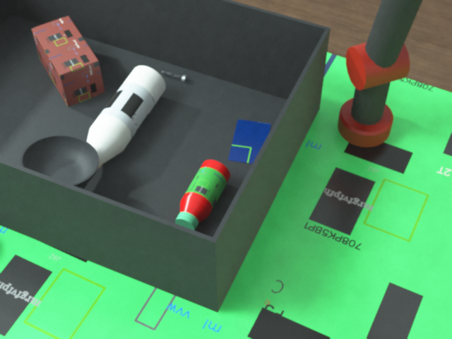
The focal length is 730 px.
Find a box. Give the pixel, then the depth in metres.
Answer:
(68, 61), 1.152 metres

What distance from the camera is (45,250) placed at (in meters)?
1.023

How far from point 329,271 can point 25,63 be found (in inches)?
25.08

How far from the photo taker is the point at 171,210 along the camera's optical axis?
1.060 meters

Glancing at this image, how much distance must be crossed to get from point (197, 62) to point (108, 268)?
1.307 ft

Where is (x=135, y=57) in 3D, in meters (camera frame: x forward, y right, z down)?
(1.261, -0.156, -0.193)

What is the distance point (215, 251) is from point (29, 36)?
65.7 centimetres

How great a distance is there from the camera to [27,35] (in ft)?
4.262

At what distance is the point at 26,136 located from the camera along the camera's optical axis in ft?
3.776

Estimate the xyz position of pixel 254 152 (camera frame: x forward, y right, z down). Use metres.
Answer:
(1.126, 0.044, -0.027)

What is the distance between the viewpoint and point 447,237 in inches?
40.54

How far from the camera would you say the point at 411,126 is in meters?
1.160

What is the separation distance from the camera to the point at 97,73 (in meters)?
1.171

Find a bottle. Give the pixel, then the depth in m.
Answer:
[126,113], 1.104 m

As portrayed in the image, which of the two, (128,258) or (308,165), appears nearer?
(128,258)

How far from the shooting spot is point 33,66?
4.099 ft

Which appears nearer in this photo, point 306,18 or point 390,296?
point 390,296

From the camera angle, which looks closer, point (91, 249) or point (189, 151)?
point (91, 249)

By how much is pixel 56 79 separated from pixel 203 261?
1.554ft
